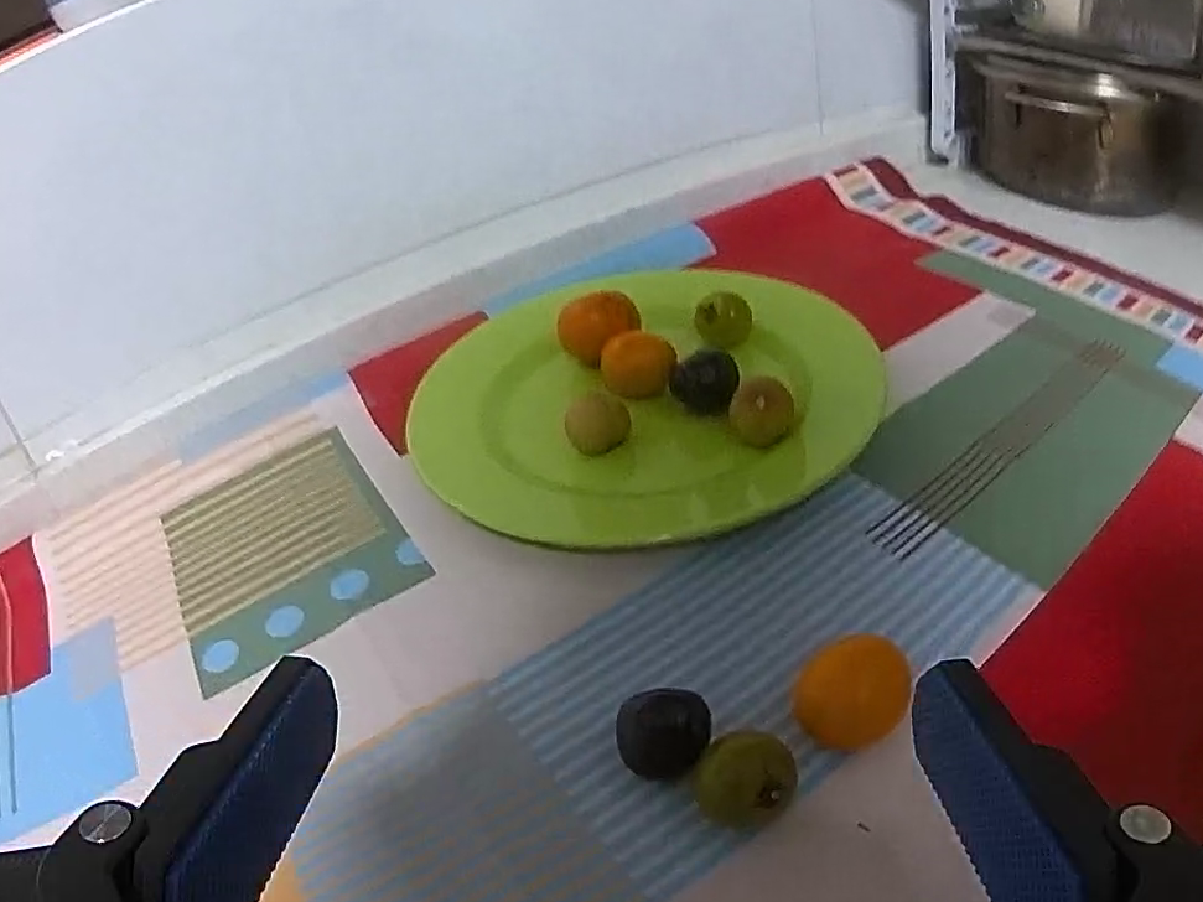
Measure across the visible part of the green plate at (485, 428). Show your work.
True span ≈ 21.2 cm
Edges: (408, 437), (884, 381)
Apparent span = √((884 − 408)² + (437 − 381)²) = 479 px
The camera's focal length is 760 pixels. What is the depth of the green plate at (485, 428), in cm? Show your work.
Distance from the camera = focal length × true span ÷ apparent span = 760 × 21.2 ÷ 479 = 33.6 cm
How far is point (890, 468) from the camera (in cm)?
30.0
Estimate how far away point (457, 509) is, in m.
0.289
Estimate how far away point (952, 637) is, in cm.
23.0
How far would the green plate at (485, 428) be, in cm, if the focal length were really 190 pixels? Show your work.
Distance from the camera = focal length × true span ÷ apparent span = 190 × 21.2 ÷ 479 = 8.4 cm
